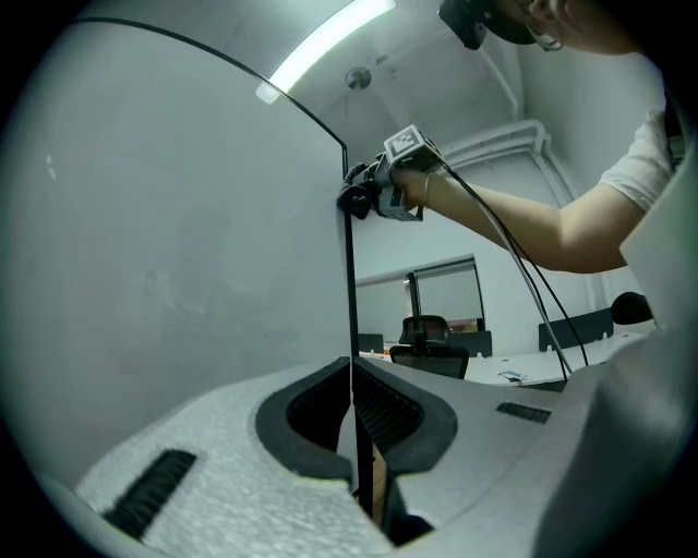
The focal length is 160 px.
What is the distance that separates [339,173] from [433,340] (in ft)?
3.18

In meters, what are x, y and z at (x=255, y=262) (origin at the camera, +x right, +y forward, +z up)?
(-0.106, 0.172, 0.020)

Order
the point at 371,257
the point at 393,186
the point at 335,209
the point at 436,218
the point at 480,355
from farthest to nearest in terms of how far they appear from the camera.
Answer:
the point at 371,257, the point at 436,218, the point at 480,355, the point at 335,209, the point at 393,186

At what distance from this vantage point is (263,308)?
0.559 ft

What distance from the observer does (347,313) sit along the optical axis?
0.28 m

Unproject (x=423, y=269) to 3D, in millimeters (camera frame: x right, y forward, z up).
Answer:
(910, 1907, 121)

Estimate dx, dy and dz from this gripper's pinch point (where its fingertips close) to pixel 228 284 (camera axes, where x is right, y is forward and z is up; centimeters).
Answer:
(-13.0, 3.5, 4.8)

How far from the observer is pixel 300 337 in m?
0.20

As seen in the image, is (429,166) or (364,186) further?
(364,186)

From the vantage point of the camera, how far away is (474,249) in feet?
4.89

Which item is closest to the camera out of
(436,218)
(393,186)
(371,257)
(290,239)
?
(290,239)

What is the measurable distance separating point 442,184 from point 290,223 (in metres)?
0.24

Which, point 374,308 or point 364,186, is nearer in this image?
point 364,186

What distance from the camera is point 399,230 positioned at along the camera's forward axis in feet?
6.74

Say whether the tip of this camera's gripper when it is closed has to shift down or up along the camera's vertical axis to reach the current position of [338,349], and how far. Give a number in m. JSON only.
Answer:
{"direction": "down", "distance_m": 0.058}

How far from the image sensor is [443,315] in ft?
5.66

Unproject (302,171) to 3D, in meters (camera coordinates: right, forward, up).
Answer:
(-0.082, 0.255, 0.191)

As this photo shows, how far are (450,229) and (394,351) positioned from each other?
1.50 meters

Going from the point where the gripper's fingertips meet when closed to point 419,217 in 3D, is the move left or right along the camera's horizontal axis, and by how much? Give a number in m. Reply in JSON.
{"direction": "right", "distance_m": 0.123}

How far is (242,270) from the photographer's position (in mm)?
159

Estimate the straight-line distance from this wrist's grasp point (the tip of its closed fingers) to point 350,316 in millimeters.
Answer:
179

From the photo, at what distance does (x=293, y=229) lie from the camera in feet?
0.73

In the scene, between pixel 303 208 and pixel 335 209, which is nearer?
pixel 303 208

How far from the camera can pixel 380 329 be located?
7.244 feet

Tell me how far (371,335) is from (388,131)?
9.052 ft

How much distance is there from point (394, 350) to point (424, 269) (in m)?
1.20

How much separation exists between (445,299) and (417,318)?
40.14 inches
